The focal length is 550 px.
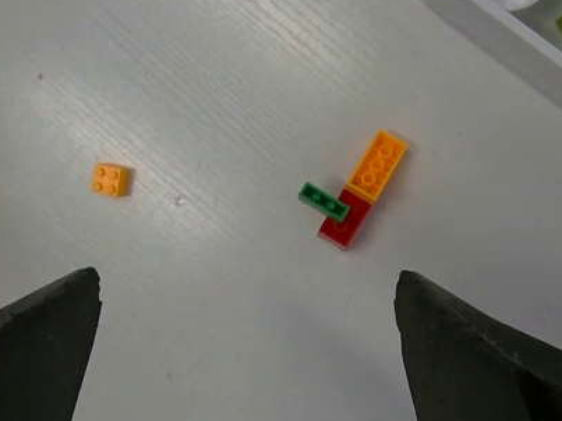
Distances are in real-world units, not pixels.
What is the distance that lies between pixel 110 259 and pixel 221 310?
0.229 feet

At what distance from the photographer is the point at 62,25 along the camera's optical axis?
0.988ft

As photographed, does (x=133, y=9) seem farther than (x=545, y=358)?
Yes

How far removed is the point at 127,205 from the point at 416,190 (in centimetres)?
15.5

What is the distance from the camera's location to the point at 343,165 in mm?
278

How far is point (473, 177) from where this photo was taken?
266 mm

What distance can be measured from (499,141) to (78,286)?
20.7cm

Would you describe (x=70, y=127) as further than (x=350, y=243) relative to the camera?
Yes

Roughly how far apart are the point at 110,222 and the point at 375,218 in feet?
0.48

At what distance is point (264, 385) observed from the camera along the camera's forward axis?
0.30m

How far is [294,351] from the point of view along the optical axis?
0.29 meters

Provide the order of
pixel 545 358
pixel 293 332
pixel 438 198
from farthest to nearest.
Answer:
pixel 293 332 > pixel 438 198 > pixel 545 358

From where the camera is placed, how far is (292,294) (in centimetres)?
28.9

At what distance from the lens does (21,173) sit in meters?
0.32

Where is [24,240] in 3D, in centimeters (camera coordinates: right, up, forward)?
(-15.2, -1.8, 31.9)

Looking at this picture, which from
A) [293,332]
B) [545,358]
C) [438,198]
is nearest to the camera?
[545,358]

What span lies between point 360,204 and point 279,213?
0.04 meters

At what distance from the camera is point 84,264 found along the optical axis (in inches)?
12.30

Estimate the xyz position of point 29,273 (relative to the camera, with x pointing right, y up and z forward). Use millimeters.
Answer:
(-149, -38, 320)

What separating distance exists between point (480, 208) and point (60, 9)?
0.812ft

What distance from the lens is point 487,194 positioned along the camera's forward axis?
26.6cm

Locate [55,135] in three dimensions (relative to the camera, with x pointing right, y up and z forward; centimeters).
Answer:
(-12.9, 4.3, 30.8)

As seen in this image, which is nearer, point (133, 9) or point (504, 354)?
point (504, 354)
